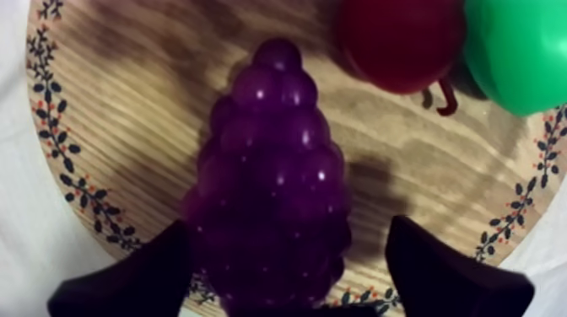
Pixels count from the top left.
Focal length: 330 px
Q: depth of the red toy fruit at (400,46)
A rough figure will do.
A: 10cm.
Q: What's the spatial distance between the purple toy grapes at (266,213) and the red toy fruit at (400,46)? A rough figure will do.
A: 7cm.
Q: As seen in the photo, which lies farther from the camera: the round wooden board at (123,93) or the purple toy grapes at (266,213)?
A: The round wooden board.
